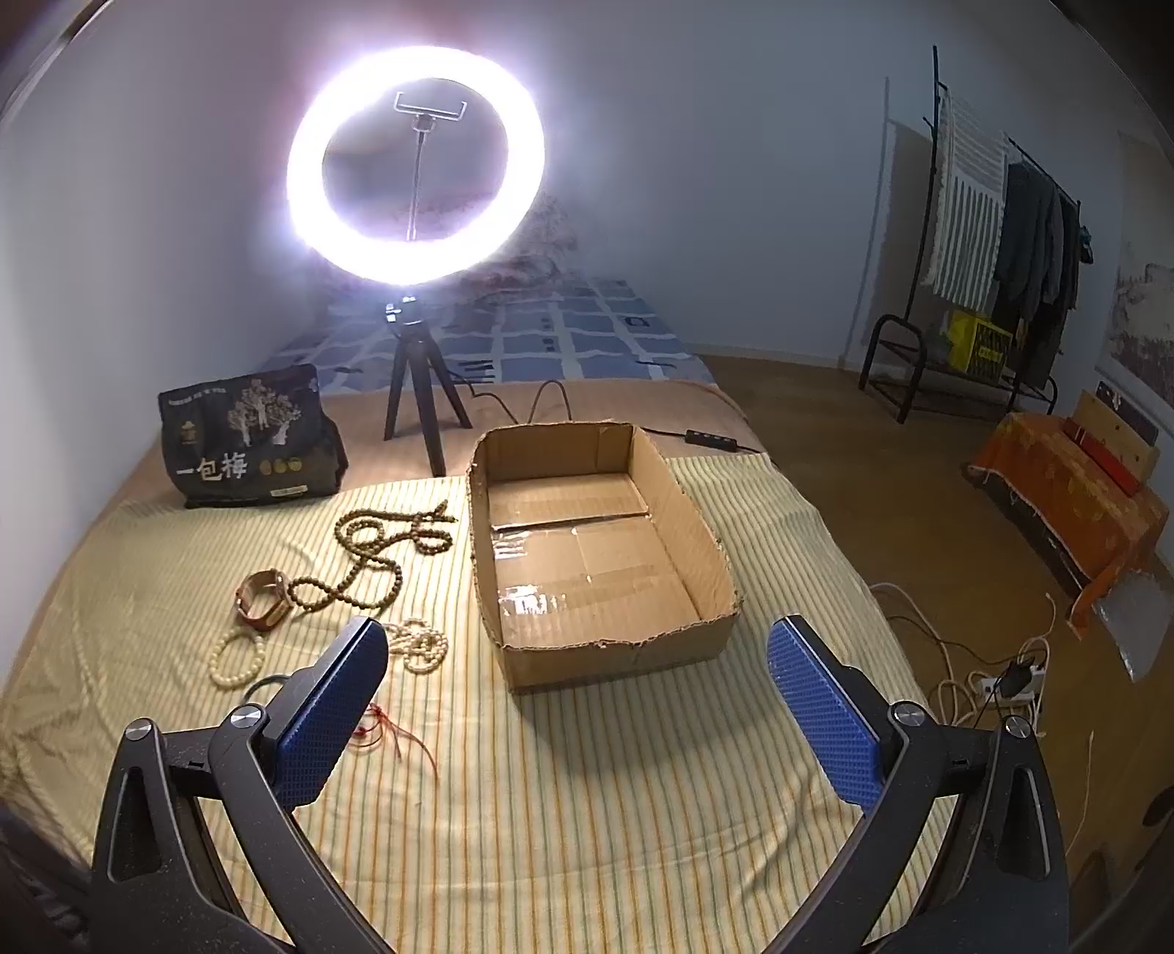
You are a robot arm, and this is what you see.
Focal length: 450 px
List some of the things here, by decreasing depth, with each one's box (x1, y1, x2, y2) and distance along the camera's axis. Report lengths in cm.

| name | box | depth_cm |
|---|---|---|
| brown bead necklace | [286, 500, 456, 613] | 40.7 |
| black snack bag | [158, 364, 348, 507] | 40.7 |
| cardboard box | [469, 422, 740, 690] | 38.8 |
| brown wooden bracelet | [235, 569, 293, 633] | 31.7 |
| red string bracelet | [351, 703, 439, 781] | 24.7 |

